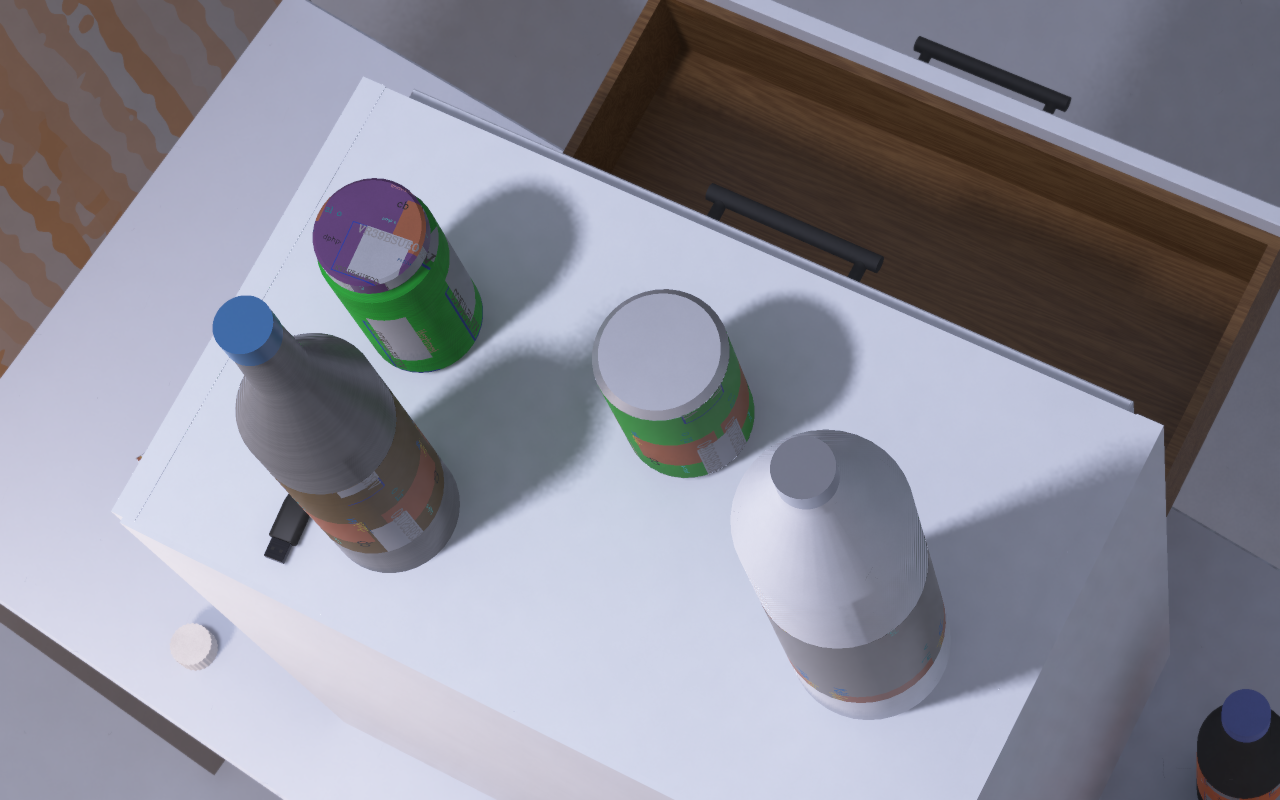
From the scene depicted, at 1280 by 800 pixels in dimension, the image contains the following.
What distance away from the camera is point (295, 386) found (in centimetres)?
152.5

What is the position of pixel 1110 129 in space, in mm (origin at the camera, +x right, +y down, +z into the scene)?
(490, -282, 3233)

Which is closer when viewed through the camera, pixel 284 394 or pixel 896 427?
pixel 284 394

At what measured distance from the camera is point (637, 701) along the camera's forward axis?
5.567 feet

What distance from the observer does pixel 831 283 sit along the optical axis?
5.765 ft

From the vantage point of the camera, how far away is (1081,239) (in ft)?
6.987

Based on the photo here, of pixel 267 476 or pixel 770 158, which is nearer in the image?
pixel 267 476

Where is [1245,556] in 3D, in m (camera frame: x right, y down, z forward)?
(0.426, 0.110, 2.183)

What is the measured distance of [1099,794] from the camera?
7.005ft

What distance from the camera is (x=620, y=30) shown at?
3365 mm

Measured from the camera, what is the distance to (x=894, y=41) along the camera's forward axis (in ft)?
10.848

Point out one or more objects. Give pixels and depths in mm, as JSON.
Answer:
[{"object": "USB stick", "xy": [286, 530], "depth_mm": 1755}, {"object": "cap", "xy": [193, 646], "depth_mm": 2275}]

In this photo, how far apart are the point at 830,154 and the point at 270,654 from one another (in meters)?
0.525

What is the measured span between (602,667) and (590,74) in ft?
5.649

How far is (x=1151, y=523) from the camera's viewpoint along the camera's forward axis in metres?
1.813

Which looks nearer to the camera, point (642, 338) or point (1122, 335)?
point (642, 338)

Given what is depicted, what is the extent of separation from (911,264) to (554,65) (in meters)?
1.281

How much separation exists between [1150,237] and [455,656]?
2.124ft
